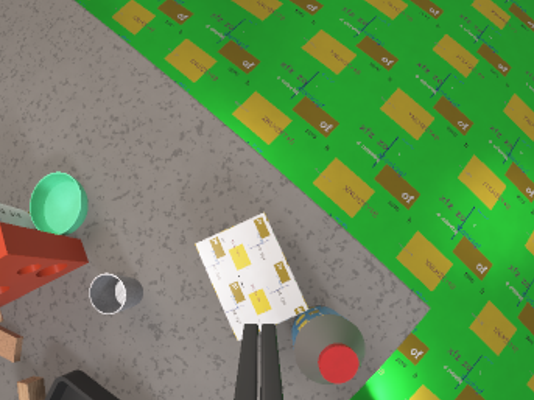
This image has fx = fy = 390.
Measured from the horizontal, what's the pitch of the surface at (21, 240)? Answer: 90 deg
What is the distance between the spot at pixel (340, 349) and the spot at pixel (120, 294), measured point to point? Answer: 30.4 cm
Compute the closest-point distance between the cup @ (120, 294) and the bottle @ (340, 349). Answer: 18.6 cm
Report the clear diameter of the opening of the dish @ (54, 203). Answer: 8.2 cm
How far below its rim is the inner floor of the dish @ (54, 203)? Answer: 2.8 cm
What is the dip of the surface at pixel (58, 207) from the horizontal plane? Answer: 0 deg
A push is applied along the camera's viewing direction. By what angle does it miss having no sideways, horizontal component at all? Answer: 11 deg
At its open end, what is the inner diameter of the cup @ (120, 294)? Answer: 4.4 cm
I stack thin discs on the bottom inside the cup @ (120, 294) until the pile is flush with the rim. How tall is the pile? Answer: 6.1 cm
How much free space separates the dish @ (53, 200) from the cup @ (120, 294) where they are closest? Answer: 8.5 cm
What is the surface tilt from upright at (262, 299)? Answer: 90 deg
